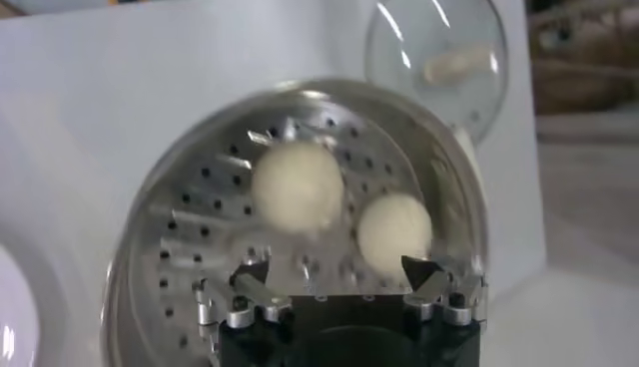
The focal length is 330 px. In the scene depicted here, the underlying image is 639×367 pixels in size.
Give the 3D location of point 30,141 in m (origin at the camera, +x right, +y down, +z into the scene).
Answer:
(-0.289, -0.048, 0.322)

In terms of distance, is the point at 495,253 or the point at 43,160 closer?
the point at 43,160

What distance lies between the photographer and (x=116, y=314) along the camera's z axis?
0.742 ft

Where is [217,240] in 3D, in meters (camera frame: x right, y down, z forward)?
(-0.086, 0.042, 0.270)

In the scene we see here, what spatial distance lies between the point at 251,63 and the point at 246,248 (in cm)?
24.2

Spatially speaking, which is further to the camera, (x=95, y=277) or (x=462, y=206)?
(x=95, y=277)

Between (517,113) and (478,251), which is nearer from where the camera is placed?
(478,251)

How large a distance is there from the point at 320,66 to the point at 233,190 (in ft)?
0.83

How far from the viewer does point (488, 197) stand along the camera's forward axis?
1.970ft

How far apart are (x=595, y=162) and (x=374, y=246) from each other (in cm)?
120.7

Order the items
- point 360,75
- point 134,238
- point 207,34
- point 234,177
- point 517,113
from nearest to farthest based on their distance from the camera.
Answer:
point 134,238
point 234,177
point 207,34
point 360,75
point 517,113

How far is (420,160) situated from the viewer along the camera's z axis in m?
0.32

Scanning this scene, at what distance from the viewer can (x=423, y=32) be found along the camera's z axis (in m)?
0.51

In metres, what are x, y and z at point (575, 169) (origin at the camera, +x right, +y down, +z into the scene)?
(0.887, -0.072, 1.139)

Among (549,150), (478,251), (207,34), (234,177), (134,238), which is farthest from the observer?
(549,150)

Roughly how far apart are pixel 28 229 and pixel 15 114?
114 millimetres

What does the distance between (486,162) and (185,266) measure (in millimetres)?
532

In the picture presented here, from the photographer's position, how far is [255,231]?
0.28 metres

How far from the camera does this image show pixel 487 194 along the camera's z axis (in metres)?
0.60

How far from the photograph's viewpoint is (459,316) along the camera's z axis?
0.481 ft

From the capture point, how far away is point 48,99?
325 millimetres

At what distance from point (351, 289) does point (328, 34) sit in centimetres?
33.1

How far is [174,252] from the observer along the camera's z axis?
256 millimetres
